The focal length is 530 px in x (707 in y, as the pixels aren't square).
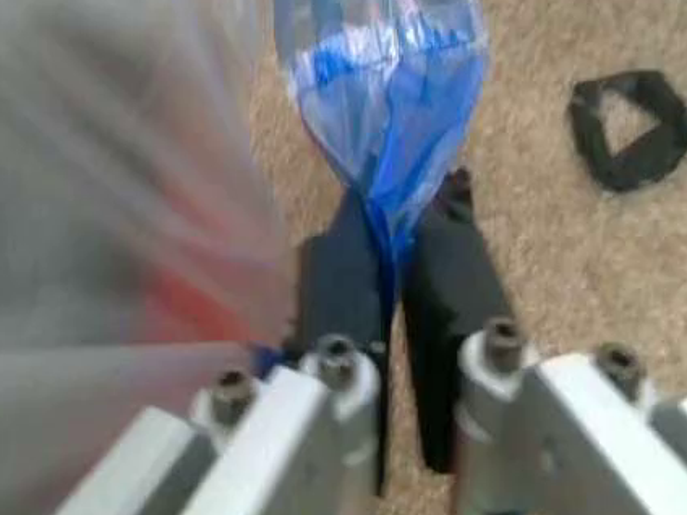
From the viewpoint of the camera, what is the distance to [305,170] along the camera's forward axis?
0.313 m

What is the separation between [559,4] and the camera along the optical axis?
1.104 feet

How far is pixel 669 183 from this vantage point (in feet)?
0.922

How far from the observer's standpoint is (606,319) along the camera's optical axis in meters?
0.258

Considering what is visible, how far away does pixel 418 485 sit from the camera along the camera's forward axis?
0.238 metres

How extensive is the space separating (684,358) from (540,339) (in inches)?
2.47

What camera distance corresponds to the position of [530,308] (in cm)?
26.5

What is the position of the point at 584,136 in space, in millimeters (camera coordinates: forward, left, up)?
(299, -136, 51)

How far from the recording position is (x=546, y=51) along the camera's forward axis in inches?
12.78

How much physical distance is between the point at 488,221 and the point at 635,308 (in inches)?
3.00

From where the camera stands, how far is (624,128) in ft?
0.973

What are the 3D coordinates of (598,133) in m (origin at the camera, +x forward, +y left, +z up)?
(0.298, -0.144, 0.053)

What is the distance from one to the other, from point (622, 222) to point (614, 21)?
0.365 ft

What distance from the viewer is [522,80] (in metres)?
0.320

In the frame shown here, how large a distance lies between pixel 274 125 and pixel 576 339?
0.195 metres

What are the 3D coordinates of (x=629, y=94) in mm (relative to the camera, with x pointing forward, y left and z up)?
(304, -165, 71)
